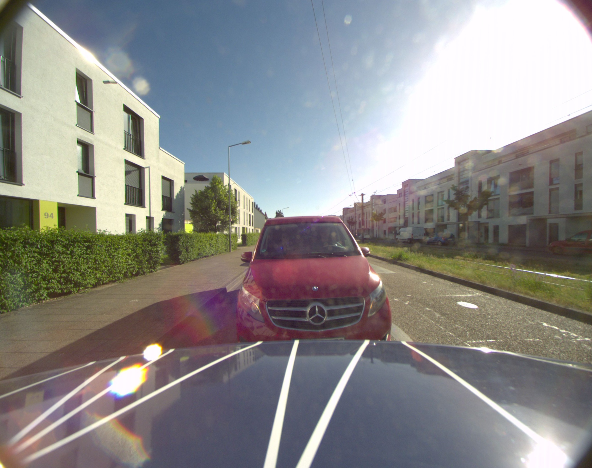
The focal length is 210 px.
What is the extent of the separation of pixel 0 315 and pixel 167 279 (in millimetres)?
3575

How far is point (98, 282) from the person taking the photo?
5.56m

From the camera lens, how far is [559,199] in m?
19.9

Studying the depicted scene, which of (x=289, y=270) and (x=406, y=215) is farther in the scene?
(x=406, y=215)

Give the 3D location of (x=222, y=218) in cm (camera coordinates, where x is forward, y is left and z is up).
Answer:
(1641, 593, 140)

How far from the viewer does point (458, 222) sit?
91.9ft

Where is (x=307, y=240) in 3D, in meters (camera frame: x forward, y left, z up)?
(3.42, -0.16, -0.08)

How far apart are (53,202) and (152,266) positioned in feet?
14.2

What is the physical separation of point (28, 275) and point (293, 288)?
553 cm

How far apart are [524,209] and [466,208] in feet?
21.7

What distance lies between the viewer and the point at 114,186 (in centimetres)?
1017

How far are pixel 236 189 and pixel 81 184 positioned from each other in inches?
918

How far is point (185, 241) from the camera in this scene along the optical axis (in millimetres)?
9930

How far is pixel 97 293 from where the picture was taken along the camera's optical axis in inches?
216

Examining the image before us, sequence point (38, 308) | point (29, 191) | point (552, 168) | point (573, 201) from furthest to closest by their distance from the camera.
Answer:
1. point (552, 168)
2. point (573, 201)
3. point (29, 191)
4. point (38, 308)

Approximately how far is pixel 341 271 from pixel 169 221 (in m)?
15.5

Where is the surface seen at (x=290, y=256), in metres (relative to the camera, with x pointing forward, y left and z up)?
(4.11, 0.13, -0.40)

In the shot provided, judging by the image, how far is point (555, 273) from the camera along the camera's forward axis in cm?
809

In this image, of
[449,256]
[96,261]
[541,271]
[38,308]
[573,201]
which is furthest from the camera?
[573,201]

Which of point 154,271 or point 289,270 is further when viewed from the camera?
point 154,271

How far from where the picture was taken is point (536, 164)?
21.8 metres

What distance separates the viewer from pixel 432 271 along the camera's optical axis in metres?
7.50

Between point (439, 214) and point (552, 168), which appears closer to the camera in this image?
point (552, 168)
